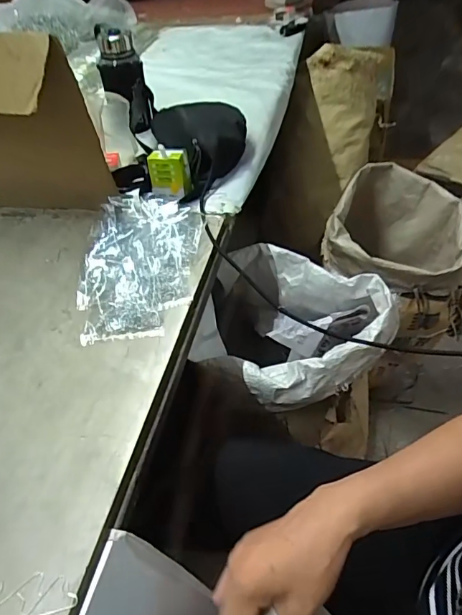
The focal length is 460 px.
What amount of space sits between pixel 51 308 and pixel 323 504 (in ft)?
1.311

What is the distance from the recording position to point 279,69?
1285 millimetres

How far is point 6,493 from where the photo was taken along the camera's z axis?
412 millimetres

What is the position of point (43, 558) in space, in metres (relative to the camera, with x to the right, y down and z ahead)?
(-0.150, 0.200, 0.369)

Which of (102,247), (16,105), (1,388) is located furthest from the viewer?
(102,247)

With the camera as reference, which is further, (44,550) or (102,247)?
(102,247)

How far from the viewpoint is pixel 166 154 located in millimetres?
688

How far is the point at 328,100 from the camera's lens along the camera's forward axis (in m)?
1.534

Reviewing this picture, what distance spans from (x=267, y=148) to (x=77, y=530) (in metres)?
0.743

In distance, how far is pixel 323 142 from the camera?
152.2 cm

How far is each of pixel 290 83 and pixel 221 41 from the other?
1.372ft

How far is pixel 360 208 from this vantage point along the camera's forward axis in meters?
1.175

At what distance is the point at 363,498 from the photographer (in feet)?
1.164

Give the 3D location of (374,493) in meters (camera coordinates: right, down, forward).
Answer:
(0.111, 0.145, 0.360)

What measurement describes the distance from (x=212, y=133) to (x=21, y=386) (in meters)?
0.508

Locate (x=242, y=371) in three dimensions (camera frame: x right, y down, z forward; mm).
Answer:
(17, 91, 654)

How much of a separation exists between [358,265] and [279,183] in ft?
1.563

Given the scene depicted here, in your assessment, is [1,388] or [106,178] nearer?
[1,388]

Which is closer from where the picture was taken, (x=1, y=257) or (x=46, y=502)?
(x=46, y=502)

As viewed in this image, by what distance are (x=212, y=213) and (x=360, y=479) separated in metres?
0.451

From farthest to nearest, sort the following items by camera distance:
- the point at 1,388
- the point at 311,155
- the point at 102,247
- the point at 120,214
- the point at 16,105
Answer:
the point at 311,155 → the point at 120,214 → the point at 102,247 → the point at 16,105 → the point at 1,388

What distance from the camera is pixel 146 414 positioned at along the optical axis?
454 mm

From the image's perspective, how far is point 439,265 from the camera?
1150 mm
